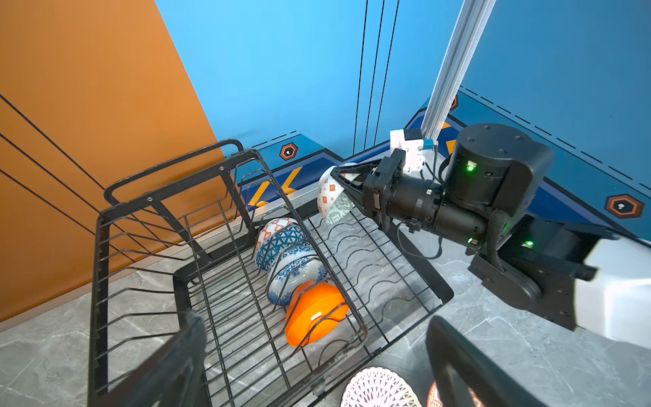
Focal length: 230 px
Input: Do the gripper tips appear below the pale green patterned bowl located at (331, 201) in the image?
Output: Yes.
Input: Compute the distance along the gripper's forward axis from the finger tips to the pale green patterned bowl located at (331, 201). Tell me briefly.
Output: Something like 252 millimetres.
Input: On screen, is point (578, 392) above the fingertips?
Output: No.
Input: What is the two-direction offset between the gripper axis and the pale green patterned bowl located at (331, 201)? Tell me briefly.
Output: You'd move 25 millimetres to the right and 72 millimetres down.
